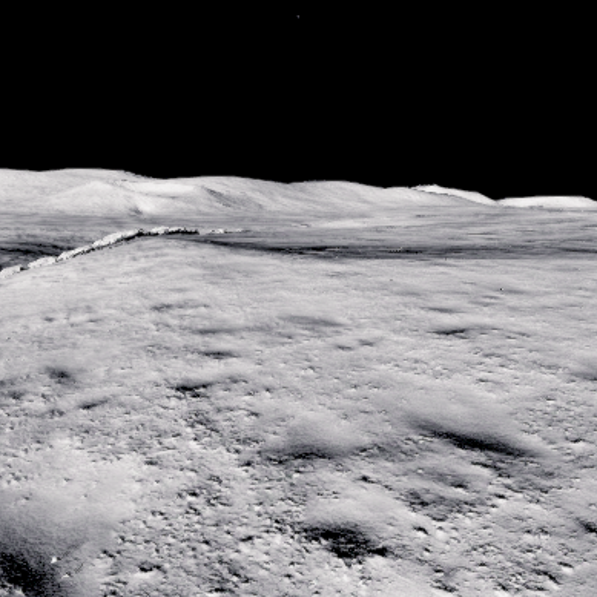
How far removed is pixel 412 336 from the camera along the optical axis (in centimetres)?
809

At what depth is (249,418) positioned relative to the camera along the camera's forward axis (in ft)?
19.2

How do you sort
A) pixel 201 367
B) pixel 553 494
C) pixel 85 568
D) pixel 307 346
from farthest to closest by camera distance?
pixel 307 346
pixel 201 367
pixel 553 494
pixel 85 568

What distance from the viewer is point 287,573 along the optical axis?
3788 mm

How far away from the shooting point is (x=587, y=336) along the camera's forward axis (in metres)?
7.92

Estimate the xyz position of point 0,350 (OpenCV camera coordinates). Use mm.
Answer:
(-5682, 984, 9094)

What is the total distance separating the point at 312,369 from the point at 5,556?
13.5ft

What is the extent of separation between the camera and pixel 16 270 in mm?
23986

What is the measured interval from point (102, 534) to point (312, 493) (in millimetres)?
1788

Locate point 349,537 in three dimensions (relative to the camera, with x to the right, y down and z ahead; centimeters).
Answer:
(36, 179, 406)

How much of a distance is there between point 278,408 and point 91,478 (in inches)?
83.9

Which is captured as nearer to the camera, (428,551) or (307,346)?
(428,551)

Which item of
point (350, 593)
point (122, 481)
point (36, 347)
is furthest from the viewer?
point (36, 347)

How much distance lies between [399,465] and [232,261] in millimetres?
9622

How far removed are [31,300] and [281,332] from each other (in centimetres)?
815

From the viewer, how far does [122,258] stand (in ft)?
52.2

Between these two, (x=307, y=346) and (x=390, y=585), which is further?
(x=307, y=346)

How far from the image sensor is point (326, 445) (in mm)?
5252

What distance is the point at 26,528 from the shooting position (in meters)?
4.33

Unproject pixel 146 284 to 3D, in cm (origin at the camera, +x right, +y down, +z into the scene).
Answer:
(-393, -37, 1234)

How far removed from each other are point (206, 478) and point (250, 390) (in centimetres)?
174

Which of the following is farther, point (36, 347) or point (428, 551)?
point (36, 347)

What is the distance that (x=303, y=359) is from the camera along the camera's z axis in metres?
7.45
